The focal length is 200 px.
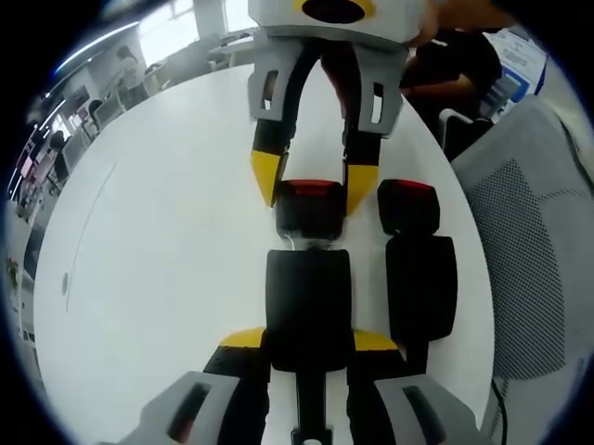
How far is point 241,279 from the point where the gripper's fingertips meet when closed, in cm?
5.7

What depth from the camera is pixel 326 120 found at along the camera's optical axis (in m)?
0.217

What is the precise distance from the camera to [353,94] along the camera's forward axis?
100 millimetres

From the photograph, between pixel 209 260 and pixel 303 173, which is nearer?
pixel 209 260

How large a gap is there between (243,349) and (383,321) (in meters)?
0.095

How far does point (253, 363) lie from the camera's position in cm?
6.8

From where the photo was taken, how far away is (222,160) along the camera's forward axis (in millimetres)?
184

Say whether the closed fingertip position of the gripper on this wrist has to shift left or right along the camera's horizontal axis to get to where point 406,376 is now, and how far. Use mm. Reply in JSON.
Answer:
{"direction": "right", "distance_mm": 35}

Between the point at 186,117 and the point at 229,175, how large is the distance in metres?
0.197

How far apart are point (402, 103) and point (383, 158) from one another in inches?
3.80

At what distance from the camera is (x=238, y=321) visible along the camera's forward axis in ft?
0.393

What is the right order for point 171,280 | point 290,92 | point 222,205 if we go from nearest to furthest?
point 290,92, point 171,280, point 222,205

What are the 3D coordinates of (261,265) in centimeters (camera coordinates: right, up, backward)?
(-3.1, -2.2, -13.8)

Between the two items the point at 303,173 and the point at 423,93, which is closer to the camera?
the point at 303,173

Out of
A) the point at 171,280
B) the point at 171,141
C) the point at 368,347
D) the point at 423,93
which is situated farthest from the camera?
the point at 423,93

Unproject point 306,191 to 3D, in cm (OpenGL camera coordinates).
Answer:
(0.2, 3.1, -13.8)

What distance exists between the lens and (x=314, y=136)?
0.200 metres

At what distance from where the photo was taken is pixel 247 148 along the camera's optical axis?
0.628ft

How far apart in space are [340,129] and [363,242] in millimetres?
147

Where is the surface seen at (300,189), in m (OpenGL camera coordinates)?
(-0.003, 0.033, -0.139)

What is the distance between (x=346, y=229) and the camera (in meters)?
0.151

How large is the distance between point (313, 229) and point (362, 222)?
0.045m

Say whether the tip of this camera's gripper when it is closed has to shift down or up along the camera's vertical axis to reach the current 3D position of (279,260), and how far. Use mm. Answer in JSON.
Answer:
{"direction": "up", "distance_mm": 45}

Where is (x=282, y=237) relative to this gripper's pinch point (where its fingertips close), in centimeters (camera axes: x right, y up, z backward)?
(-1.9, 5.6, -2.9)

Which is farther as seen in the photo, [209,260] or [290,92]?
[209,260]

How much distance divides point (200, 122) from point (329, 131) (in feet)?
0.621

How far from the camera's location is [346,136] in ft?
0.383
